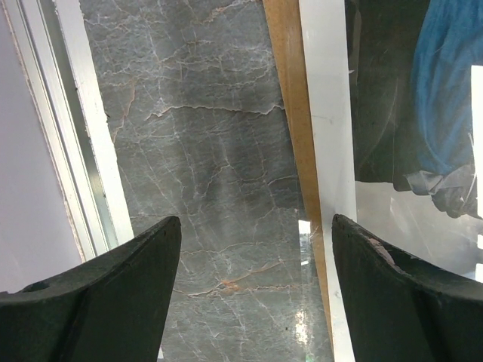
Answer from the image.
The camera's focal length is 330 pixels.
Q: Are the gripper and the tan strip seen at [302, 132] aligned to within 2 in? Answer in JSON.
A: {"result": true}
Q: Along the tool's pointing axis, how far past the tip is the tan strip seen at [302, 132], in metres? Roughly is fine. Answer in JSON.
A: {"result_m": 0.02}
